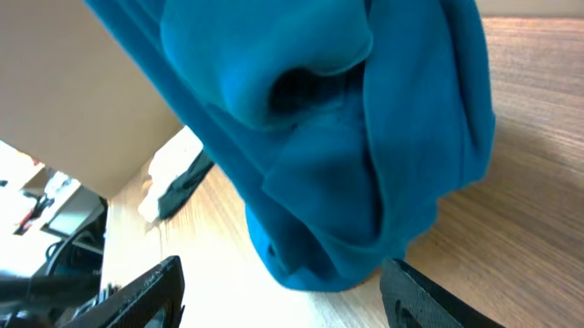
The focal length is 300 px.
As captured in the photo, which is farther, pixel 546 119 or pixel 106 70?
pixel 106 70

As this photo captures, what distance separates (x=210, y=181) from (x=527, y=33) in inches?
20.92

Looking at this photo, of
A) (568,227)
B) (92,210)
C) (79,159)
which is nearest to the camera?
(568,227)

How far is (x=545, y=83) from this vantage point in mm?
294

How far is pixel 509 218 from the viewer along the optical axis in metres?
0.248

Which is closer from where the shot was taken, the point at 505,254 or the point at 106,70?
the point at 505,254

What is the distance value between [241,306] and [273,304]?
0.166 ft

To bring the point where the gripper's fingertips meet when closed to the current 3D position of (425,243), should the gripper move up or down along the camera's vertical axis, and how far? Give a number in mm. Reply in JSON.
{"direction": "down", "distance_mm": 41}

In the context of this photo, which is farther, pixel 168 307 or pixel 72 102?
pixel 72 102

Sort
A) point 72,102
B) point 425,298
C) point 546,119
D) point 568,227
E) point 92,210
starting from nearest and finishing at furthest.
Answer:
point 425,298 < point 568,227 < point 546,119 < point 72,102 < point 92,210

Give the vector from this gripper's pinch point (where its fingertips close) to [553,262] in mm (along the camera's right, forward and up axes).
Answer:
(195, 121, -39)

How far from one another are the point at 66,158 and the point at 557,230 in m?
0.966

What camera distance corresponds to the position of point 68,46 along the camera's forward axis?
0.667 metres

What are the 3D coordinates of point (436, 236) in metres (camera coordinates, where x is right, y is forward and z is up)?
(0.138, 0.275, -0.069)

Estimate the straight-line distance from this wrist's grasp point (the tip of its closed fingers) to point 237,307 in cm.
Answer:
31.5

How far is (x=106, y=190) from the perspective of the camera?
86.2cm

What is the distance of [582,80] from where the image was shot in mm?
274

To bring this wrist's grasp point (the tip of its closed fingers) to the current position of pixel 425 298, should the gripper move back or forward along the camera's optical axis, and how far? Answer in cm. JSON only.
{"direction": "back", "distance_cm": 2.7}

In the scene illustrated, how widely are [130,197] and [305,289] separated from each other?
0.670 m

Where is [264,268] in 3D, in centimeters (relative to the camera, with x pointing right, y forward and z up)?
(-3.2, 37.7, -13.5)

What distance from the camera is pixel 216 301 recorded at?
1.294 ft

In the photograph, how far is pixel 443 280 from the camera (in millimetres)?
252

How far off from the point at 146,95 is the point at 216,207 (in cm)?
45.4

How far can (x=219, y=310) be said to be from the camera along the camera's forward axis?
0.384 metres

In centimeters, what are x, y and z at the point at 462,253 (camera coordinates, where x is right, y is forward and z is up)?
(15.0, 25.4, -7.9)

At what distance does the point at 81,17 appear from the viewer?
25.71 inches

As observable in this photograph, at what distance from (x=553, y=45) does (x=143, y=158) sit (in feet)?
2.983
